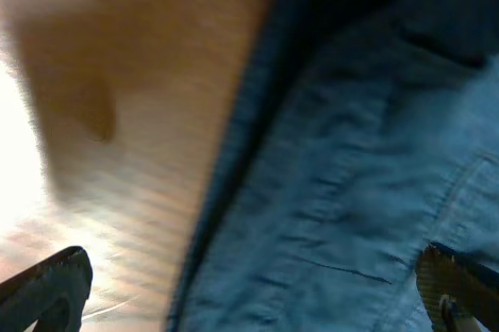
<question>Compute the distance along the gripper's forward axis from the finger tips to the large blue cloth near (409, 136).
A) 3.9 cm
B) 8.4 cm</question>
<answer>B) 8.4 cm</answer>
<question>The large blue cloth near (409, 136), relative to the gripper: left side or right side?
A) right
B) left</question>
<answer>A) right</answer>
